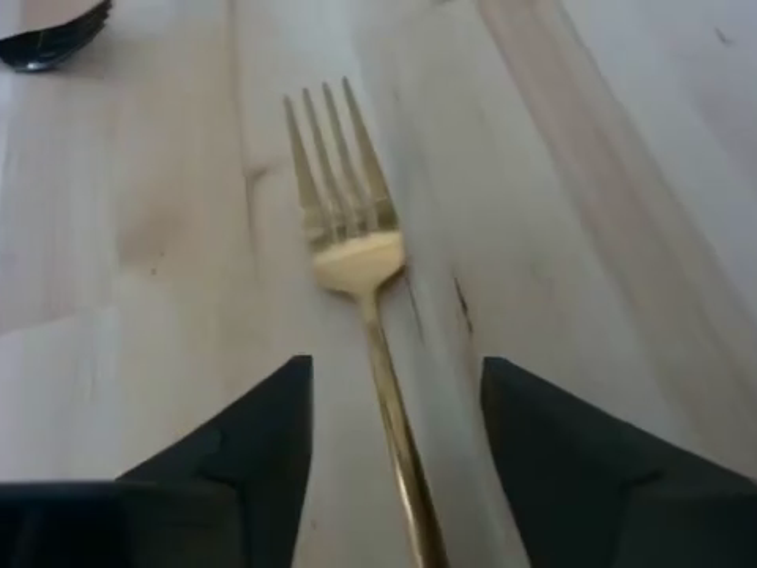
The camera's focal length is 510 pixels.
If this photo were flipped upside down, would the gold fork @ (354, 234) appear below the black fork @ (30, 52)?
No

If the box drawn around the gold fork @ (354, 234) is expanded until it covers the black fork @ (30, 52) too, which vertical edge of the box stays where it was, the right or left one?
Right

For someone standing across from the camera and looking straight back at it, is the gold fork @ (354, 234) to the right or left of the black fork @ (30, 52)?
Left

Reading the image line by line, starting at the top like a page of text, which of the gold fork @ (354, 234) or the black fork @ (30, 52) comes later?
The gold fork

